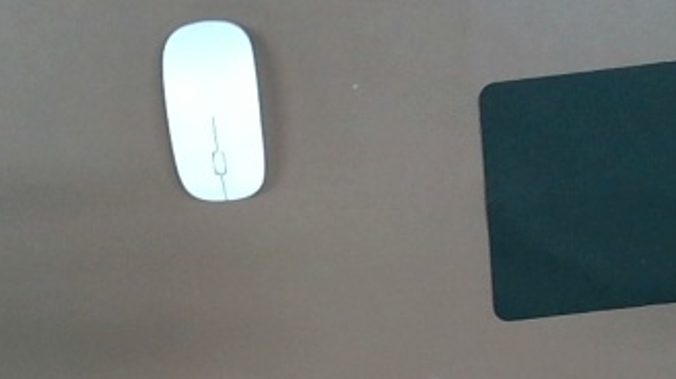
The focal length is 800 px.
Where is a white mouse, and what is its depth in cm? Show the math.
Location: (209, 71)
Edge pixels: (203, 21), (223, 201)
Apparent size = √((223 − 203)² + (201 − 21)²) = 181 px
True size ≈ 11.5 cm
Distance from the camera = focal length × true size ÷ apparent size = 800 × 11.5 ÷ 181 = 50.8 cm
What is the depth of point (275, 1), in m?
0.496
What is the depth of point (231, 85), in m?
0.506
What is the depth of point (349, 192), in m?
0.533
